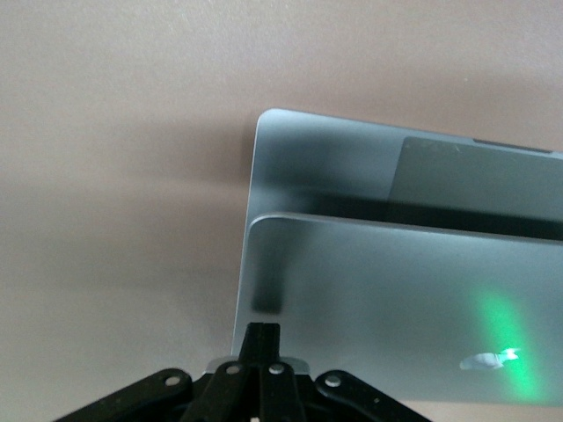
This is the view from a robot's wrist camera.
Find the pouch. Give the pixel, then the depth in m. I'd need a view that shows the pouch, and this one doesn't.
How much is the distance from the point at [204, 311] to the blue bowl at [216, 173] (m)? I can't spot any blue bowl.
